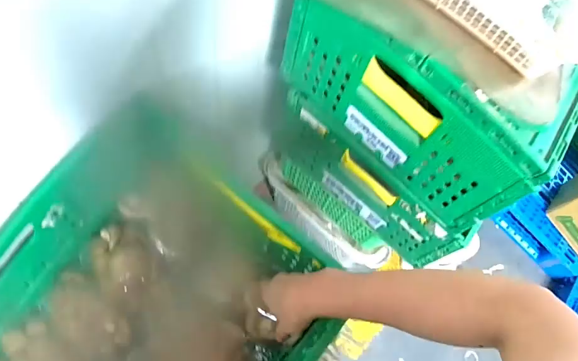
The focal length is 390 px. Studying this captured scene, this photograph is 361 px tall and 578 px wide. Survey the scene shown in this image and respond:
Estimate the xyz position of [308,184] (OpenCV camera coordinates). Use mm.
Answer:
(53, 11, 1064)

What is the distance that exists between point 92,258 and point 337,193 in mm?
482

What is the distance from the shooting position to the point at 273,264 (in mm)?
588

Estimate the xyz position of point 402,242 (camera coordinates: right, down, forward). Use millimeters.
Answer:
(220, 122, 733)

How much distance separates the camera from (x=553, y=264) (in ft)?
4.338

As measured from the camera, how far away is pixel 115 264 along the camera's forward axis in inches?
21.71

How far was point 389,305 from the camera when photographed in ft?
1.084

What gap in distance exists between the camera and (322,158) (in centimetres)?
74.3

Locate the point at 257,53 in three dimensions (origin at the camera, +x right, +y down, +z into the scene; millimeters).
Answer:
(-62, -229, 679)

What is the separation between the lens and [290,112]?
0.684 meters

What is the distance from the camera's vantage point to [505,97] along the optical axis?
390mm

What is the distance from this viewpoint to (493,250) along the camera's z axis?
155.4 centimetres

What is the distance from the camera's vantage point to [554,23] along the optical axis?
0.447m
